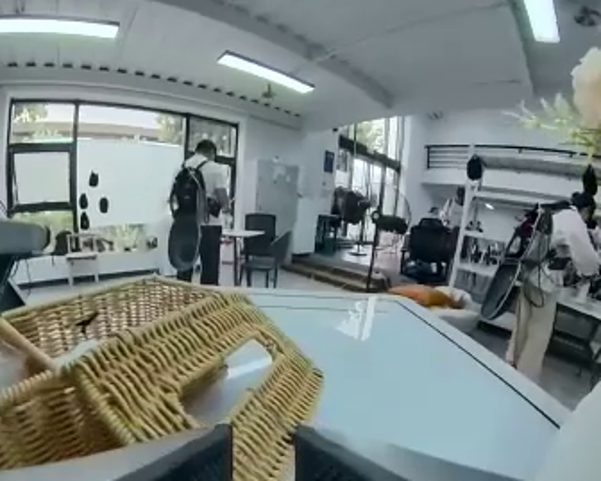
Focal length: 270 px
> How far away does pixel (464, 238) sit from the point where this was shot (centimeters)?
Pixel (464, 238) sits about 299 centimeters away.
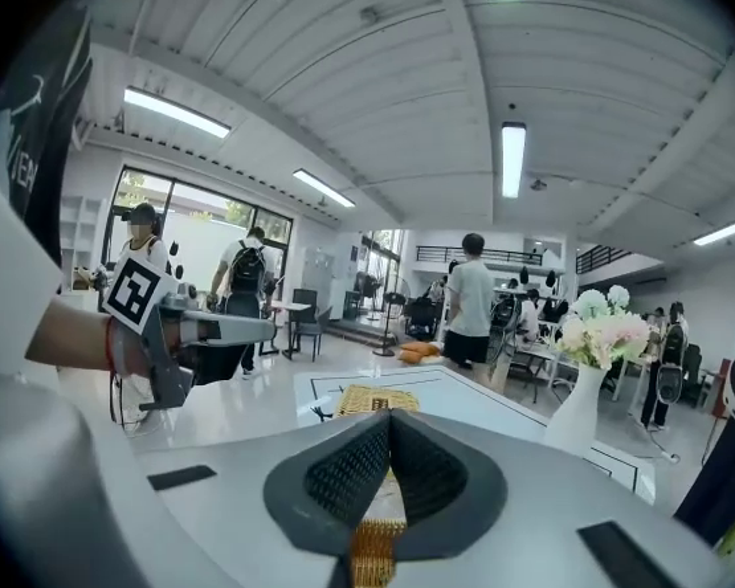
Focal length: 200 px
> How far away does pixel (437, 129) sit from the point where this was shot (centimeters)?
Pixel (437, 129) sits about 178 centimeters away.
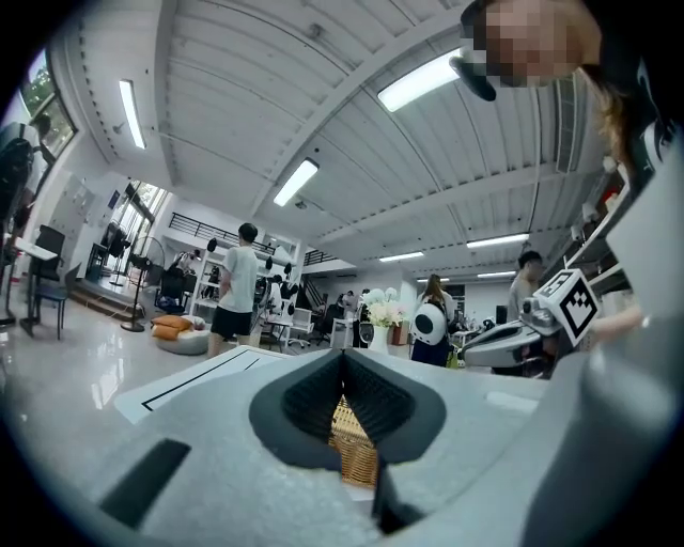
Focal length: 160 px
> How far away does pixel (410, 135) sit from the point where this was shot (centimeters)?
Pixel (410, 135) sits about 144 centimeters away.
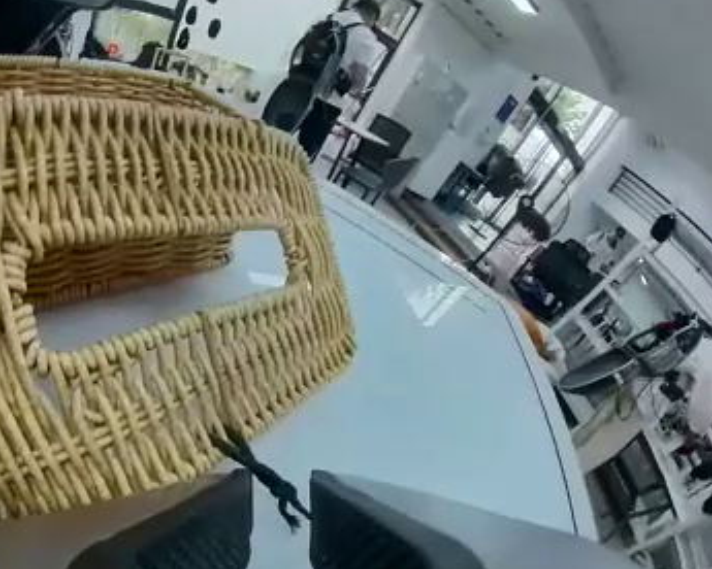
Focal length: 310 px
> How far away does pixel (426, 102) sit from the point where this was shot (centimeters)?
Pixel (426, 102) sits about 394 centimeters away.
